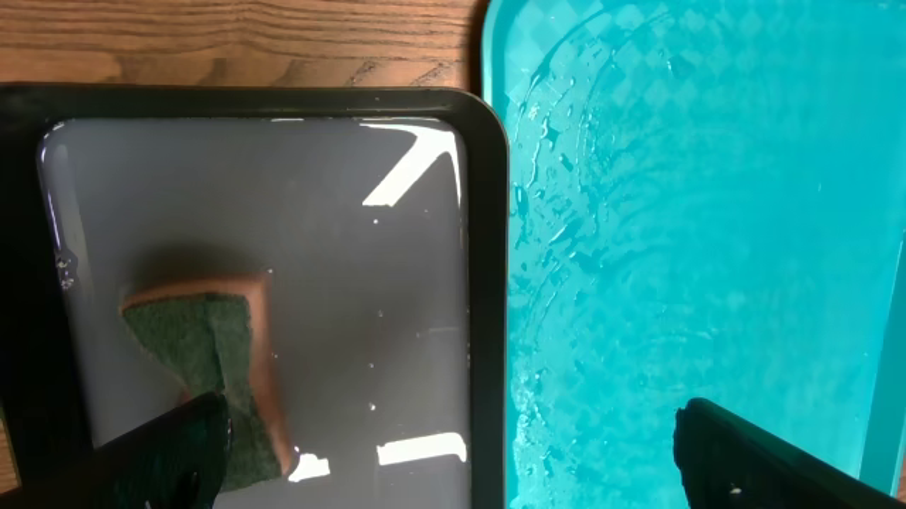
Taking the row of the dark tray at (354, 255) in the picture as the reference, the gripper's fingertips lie below it.
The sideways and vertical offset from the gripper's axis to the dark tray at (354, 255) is 4.6 cm to the left and 2.1 cm down.
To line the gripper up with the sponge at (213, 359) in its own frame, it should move 9.6 cm to the left and 4.6 cm down.
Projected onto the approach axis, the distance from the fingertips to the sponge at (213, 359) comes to 7.5 cm.
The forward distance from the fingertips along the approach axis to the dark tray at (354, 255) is 12.0 cm.
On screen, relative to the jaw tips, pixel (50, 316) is higher.
